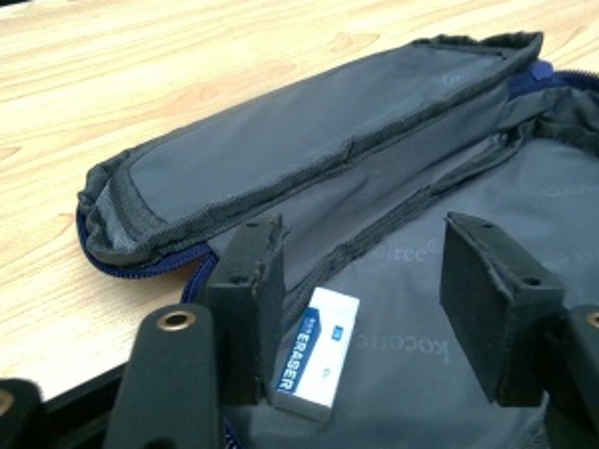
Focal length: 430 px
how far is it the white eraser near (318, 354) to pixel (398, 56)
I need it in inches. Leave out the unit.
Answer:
6
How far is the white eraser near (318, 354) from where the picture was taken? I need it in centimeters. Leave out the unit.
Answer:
14
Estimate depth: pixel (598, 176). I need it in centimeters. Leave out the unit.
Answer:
19
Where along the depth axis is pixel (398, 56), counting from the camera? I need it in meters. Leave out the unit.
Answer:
0.23
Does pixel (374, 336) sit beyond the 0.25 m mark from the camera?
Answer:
nope
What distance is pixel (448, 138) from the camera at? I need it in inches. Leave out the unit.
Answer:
7
